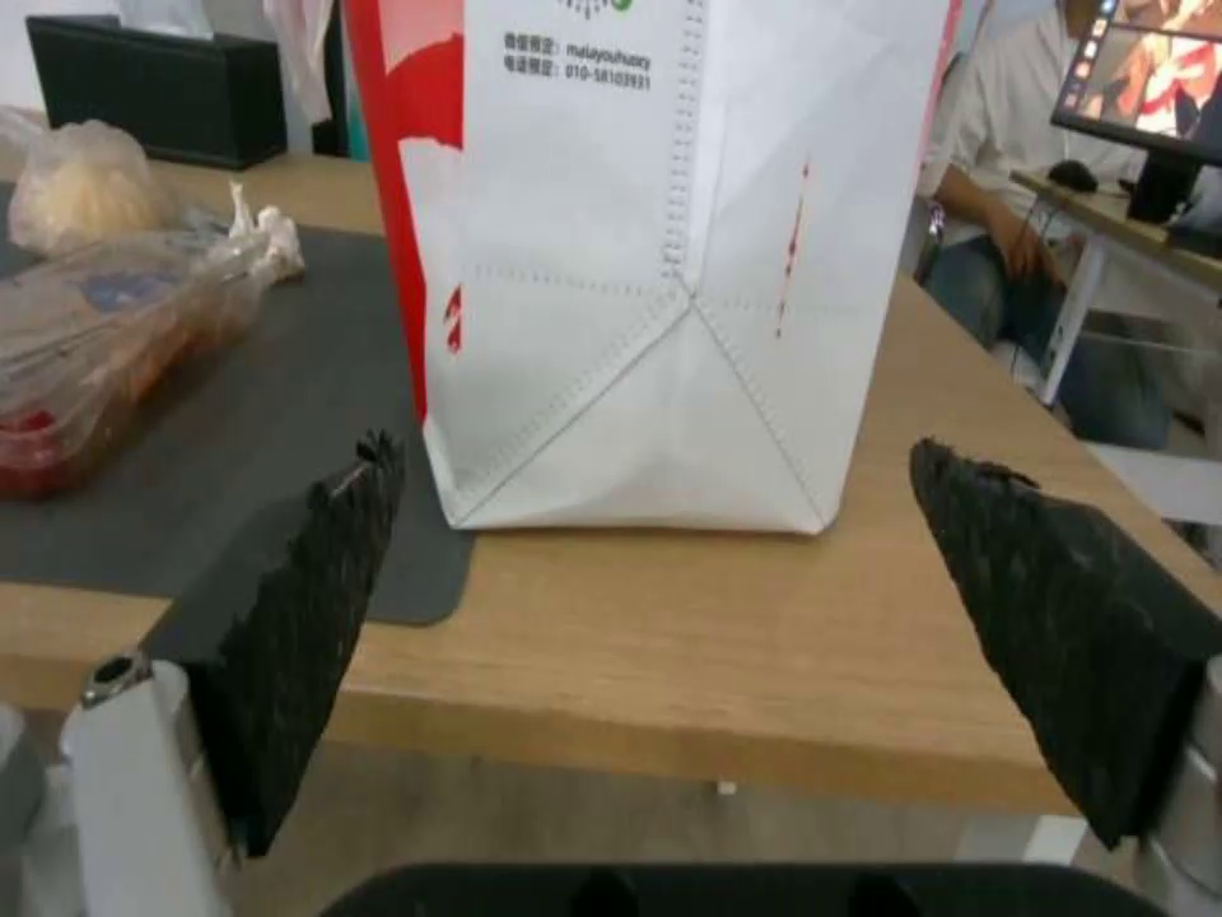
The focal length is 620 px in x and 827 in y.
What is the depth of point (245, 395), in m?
0.361
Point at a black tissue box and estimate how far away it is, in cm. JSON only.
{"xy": [201, 103], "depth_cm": 66.4}
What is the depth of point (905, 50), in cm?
25.2
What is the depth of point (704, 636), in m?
0.269
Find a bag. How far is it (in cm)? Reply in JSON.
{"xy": [647, 199], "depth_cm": 25.5}
